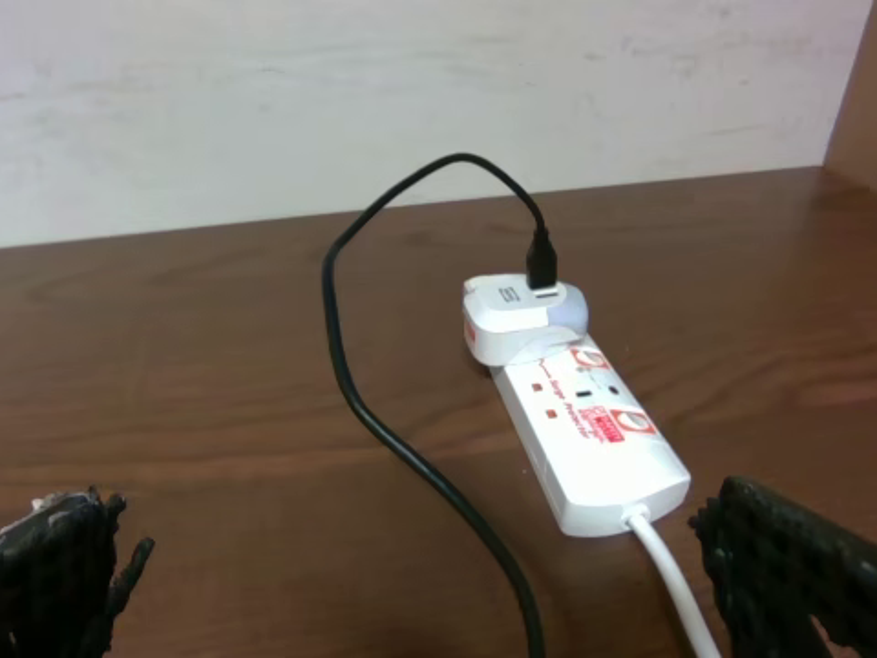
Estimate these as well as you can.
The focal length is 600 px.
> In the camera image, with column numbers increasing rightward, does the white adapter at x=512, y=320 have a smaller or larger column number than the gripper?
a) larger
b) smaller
a)
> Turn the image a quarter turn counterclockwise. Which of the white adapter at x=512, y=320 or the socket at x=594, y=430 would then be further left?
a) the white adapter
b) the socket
a)
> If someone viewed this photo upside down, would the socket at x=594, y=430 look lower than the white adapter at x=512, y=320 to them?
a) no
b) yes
a)
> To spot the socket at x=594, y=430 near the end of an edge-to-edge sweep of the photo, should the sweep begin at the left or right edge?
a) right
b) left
b)
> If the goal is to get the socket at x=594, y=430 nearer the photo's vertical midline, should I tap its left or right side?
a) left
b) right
b)
